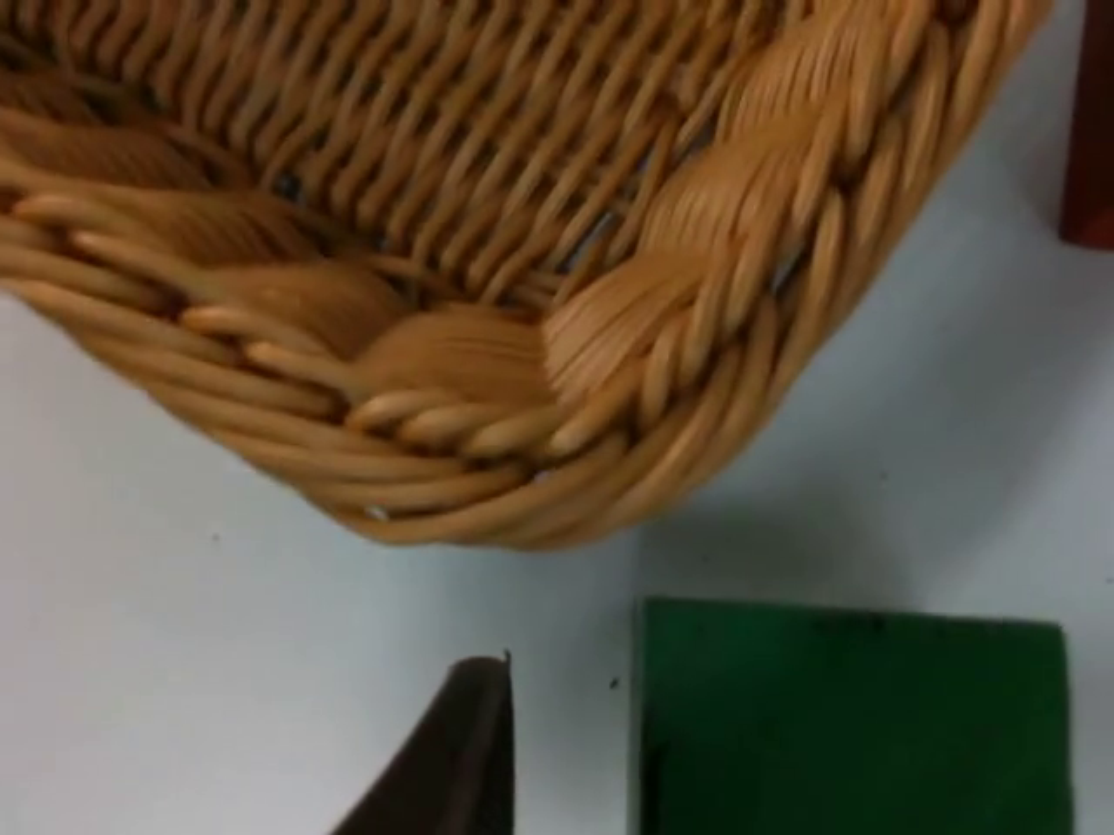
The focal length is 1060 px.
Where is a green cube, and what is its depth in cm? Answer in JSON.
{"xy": [853, 721], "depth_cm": 12.1}
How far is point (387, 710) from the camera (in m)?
0.172
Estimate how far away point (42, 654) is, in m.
0.175
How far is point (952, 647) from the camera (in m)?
0.123
